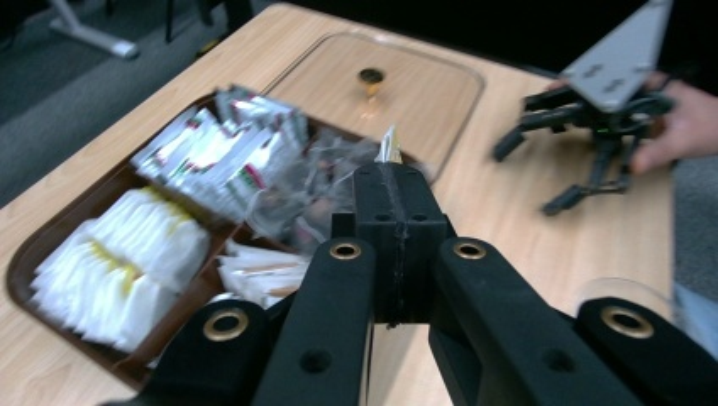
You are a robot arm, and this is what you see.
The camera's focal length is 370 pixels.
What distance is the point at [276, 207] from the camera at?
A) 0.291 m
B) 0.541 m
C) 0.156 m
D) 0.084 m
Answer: A)
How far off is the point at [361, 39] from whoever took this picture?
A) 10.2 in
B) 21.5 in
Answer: B)
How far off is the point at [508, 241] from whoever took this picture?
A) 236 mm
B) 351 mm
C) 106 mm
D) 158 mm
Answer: B)
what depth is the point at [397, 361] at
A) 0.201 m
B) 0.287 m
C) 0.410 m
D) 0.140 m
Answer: B)
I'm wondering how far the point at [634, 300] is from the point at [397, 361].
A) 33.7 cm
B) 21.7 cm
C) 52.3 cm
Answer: B)
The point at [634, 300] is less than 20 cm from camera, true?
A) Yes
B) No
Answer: B)
